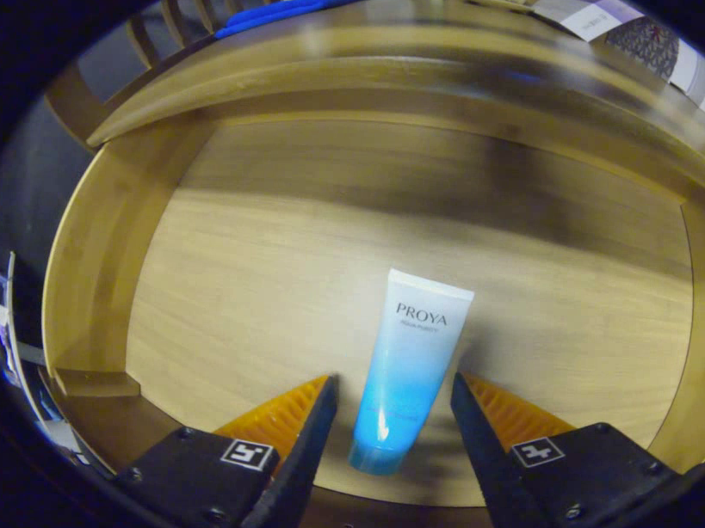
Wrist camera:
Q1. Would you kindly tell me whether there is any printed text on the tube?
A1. Yes, there is.

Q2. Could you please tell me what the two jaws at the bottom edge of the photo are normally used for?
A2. They are used for gripping and picking up objects.

Q3. What's the camera depth reading for the spot at pixel (323,179)? Report lengths in m. Use a full sentence.
A3. In this image, the depth of the spot at pixel (323,179) is roughly 0.188m.

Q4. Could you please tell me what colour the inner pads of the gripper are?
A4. Orange.

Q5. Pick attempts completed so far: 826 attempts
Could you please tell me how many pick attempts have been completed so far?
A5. 826 attempts.

